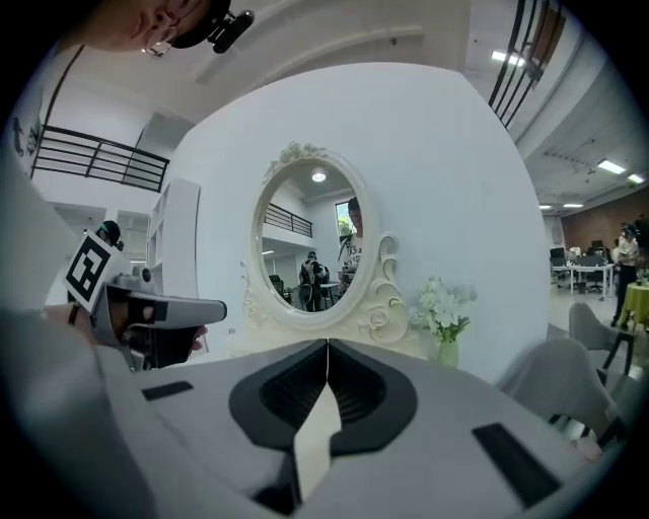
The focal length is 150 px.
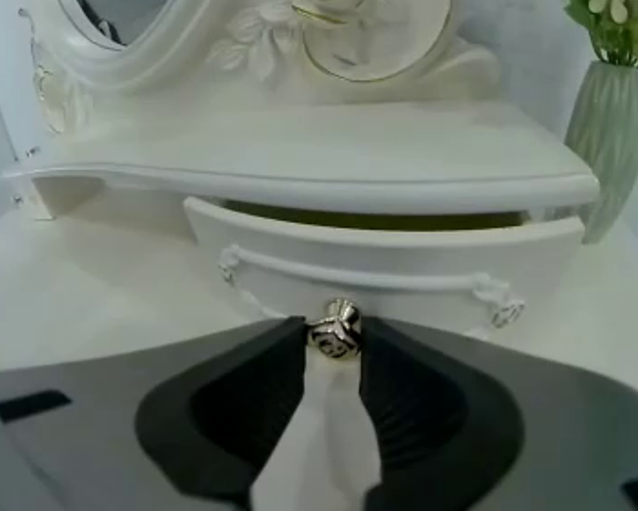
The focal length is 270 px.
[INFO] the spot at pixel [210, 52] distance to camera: 202 mm.
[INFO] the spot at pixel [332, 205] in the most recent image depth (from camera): 102 mm.
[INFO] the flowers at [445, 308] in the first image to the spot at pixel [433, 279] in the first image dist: 144 mm.
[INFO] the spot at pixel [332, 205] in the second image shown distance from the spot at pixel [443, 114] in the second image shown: 113 mm.
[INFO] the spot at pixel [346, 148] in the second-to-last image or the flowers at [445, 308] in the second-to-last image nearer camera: The flowers at [445, 308] in the second-to-last image.
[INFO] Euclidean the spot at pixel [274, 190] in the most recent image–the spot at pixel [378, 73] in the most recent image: 138 mm.
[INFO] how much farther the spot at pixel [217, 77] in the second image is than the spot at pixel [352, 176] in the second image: 122 mm.
